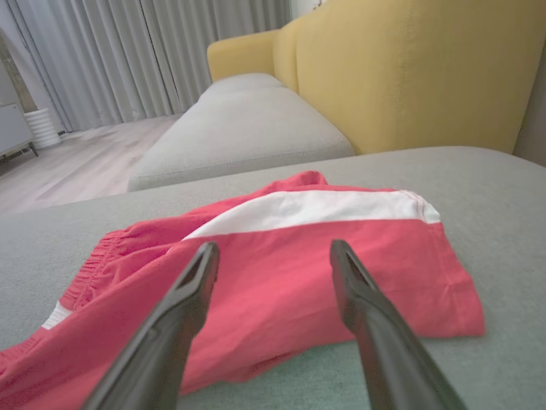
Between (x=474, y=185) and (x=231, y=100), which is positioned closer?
(x=474, y=185)

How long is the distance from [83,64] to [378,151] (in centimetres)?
390.3

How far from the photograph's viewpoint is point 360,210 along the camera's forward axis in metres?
0.209

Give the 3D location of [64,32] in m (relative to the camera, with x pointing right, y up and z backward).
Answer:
(-2.322, 1.927, -3.143)

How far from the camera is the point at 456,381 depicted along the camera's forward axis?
0.144 metres

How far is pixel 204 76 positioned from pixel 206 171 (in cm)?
328.8

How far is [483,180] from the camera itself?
0.332m

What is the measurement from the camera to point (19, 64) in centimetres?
295.2

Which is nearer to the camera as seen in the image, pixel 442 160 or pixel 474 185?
pixel 474 185

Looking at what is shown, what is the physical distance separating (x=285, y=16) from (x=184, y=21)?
3.739 feet

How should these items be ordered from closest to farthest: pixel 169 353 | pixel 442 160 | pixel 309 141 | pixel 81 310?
pixel 169 353
pixel 81 310
pixel 442 160
pixel 309 141

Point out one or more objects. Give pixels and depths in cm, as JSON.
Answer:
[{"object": "white ribbed pot", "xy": [41, 128], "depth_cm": 279.3}]

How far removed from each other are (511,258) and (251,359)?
0.710 feet

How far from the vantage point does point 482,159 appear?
401 mm

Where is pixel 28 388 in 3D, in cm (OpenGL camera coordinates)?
(-12.9, -9.6, -13.2)

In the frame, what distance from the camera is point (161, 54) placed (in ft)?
11.020

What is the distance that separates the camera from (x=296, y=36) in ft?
4.933

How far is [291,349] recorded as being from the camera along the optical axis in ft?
0.494
